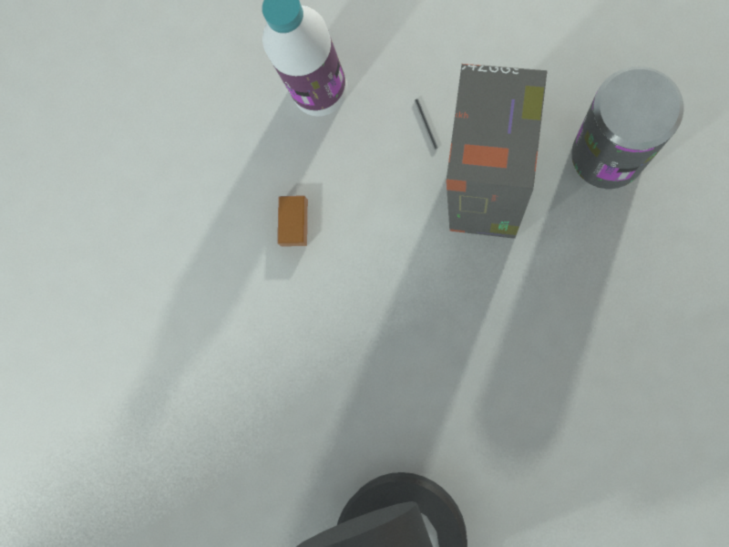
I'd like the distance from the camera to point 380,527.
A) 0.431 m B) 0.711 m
A
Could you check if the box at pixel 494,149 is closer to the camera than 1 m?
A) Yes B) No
A
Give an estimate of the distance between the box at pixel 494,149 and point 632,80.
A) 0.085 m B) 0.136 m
B
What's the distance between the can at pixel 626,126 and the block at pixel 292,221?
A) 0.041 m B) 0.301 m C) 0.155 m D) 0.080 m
B
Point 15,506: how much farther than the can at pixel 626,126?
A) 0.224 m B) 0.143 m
B
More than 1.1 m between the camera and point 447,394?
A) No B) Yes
A
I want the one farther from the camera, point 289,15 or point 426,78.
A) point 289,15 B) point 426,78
B
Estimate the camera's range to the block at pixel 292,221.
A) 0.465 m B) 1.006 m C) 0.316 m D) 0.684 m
D
